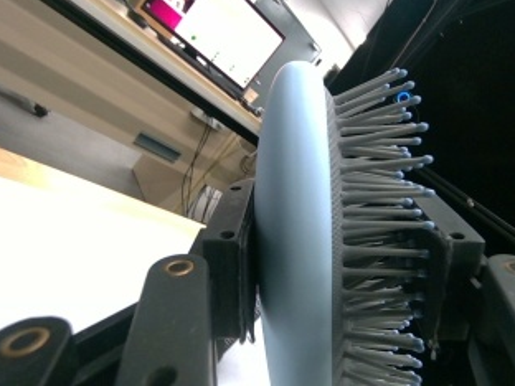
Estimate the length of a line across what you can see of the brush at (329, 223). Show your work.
Actual span ≈ 4.1 cm
Edges: (256, 225), (431, 222)
Span in the image = √((431 - 256)² + (225 - 222)²) = 175 px
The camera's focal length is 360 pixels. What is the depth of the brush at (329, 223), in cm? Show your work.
Depth = focal length × actual span / span in the image = 360 × 4.1 / 175 = 8.4 cm
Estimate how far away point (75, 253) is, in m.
0.326
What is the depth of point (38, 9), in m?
1.093
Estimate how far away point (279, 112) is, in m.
0.086
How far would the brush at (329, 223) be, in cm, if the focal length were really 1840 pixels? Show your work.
Depth = focal length × actual span / span in the image = 1840 × 4.1 / 175 = 43.1 cm
